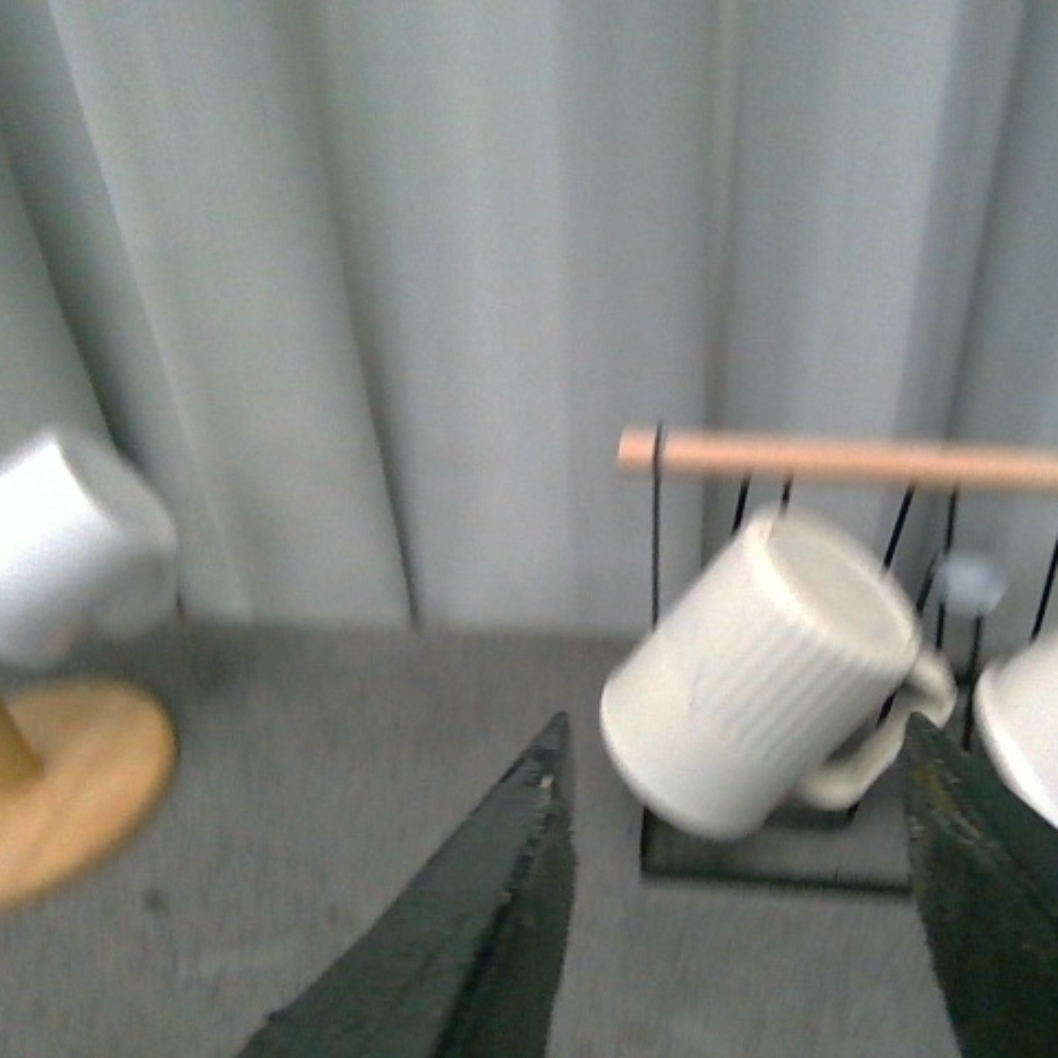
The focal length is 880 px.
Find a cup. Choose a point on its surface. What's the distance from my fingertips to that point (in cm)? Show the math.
Where the fingertips would meet: at (718, 737), depth ~ 10.0 cm
Cup: at (792, 638), depth ~ 27.6 cm
Ahead = object depth - fingertip depth = 27.6 - 10.0 = 17.6 cm
Right of the fingertips ~ 3.7 cm
Down from the fingertips ~ 0.8 cm
Distance = sqrt(ahead**2 + right**2 + down**2) = sqrt(17.6**2 + 3.7**2 + 0.8**2) = 18.0 cm
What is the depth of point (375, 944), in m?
0.065
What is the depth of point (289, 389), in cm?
41.6
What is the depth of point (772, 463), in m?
0.332
